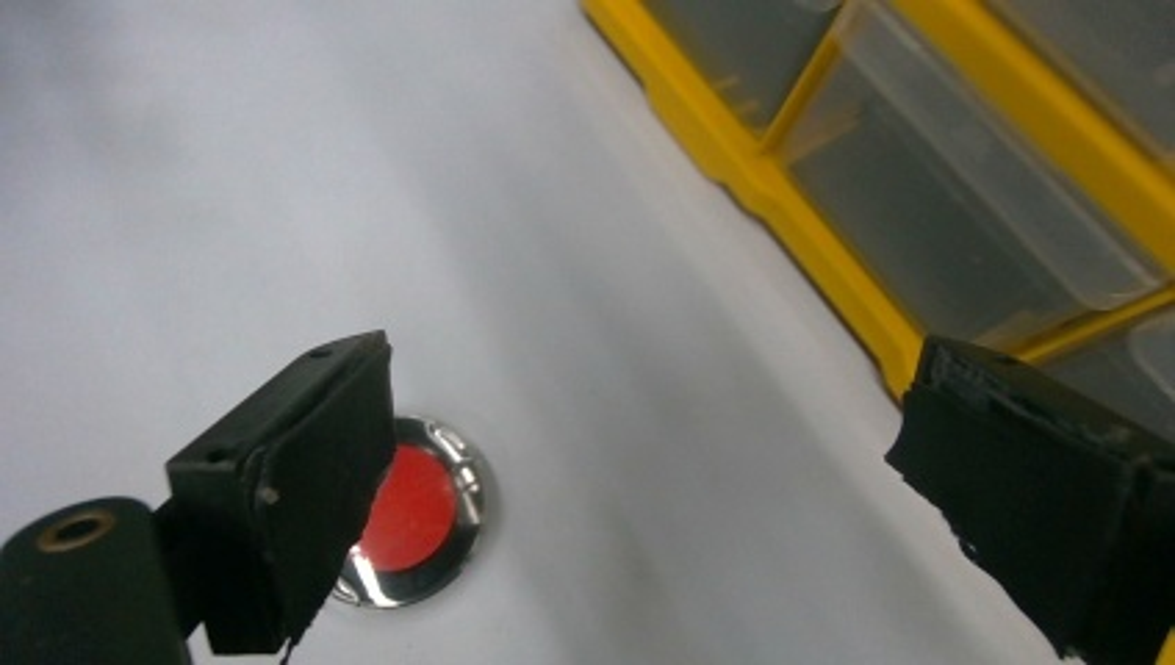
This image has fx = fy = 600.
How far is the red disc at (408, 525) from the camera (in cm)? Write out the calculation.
True span: about 3.8 cm
Endpoints: (388, 572), (437, 460)
Span in the image = sqrt((437 - 388)^2 + (572 - 460)^2) = 122 px
Depth = focal length * true span / span in the image = 600 * 3.8 / 122 = 18.7 cm
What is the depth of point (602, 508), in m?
0.215
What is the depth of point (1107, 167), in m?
0.149
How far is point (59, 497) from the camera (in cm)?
19.1
